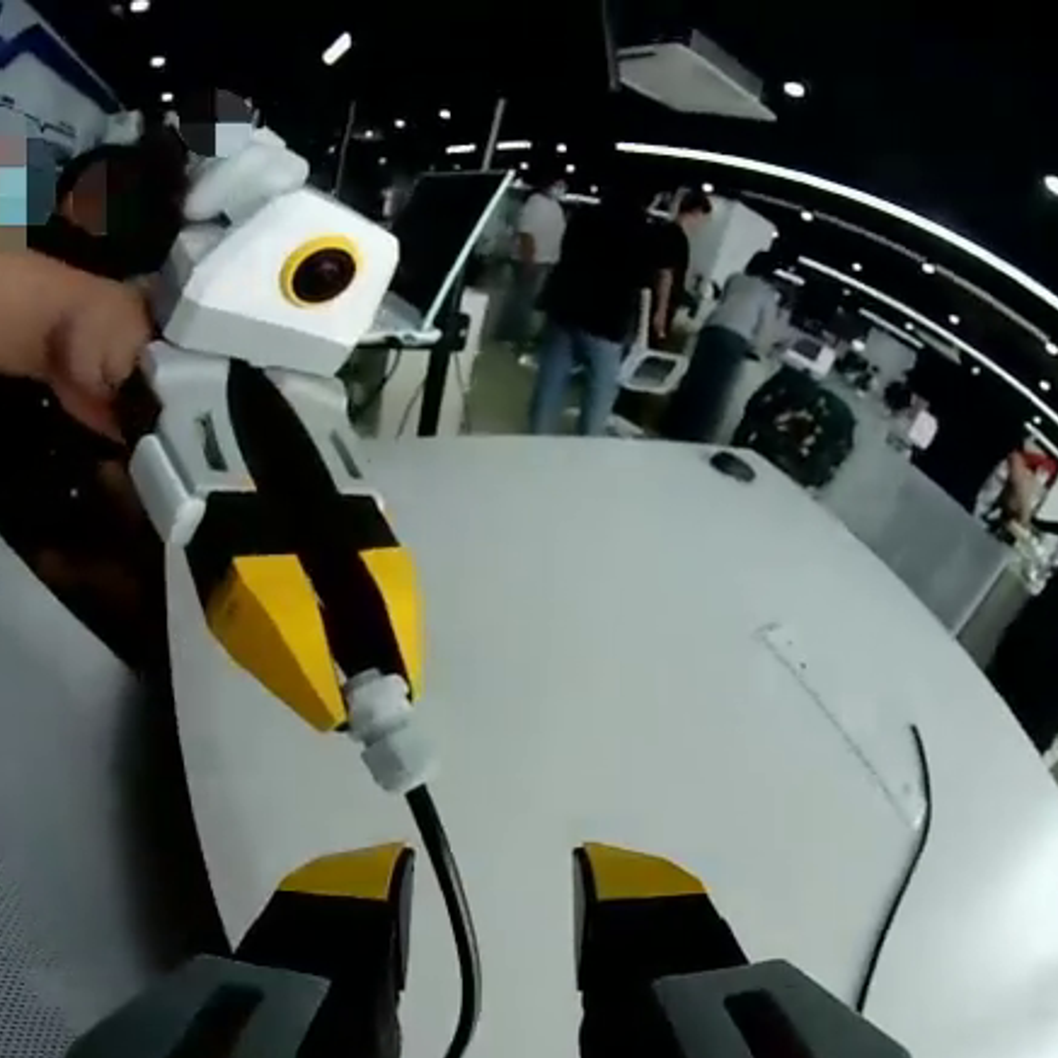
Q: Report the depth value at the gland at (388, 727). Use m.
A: Approx. 0.124 metres.
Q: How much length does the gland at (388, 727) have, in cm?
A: Approx. 3.2 centimetres.
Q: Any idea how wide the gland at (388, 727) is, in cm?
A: Approx. 1.6 centimetres.
